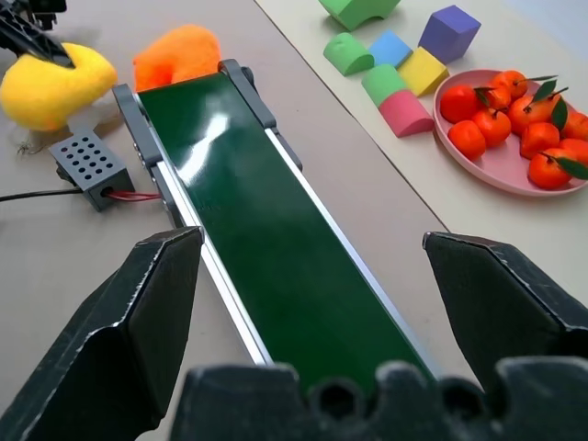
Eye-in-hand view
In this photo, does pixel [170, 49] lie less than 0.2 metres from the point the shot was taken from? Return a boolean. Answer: false
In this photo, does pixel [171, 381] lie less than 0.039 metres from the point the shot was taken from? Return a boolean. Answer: false
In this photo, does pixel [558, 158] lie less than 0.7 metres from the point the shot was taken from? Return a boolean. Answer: true
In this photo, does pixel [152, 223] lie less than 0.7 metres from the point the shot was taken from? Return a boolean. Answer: true
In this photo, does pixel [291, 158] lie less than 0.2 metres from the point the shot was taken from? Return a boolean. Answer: false
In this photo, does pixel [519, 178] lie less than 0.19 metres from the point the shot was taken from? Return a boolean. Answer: false
